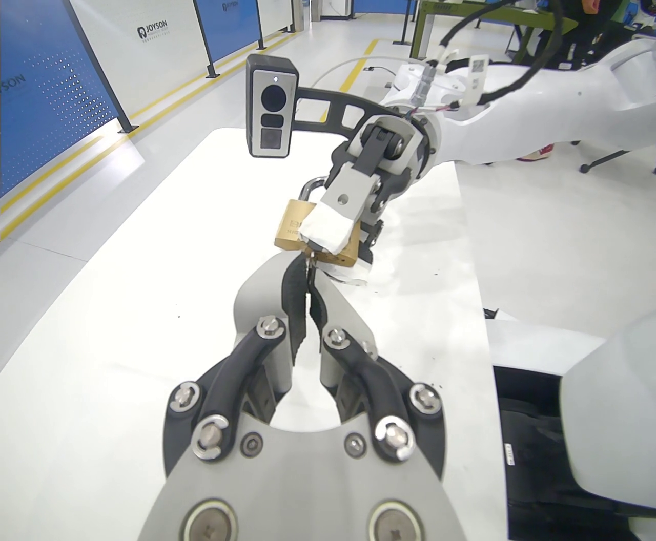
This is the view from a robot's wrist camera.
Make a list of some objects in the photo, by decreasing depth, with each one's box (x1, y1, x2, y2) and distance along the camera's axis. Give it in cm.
white partition panel: [257, 0, 293, 37], 362.2 cm
blue partition panel: [197, 0, 260, 61], 285.9 cm
white partition panel: [71, 0, 208, 116], 201.0 cm

